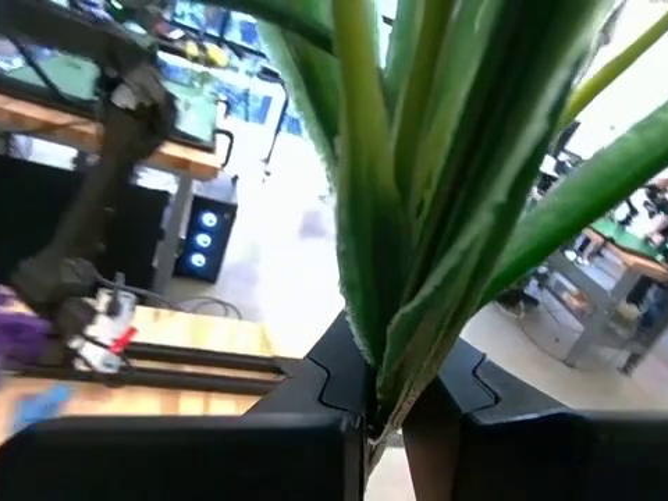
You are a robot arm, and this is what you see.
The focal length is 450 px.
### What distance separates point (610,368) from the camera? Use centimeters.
Measured from the camera, point (610,368) is 324.1 cm away.

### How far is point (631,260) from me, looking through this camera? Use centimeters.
The camera is separated from point (631,260) by 269.7 cm.

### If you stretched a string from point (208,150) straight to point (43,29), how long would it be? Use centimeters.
Point (208,150) and point (43,29) are 125.3 cm apart.

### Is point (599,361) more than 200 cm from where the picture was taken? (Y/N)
Y

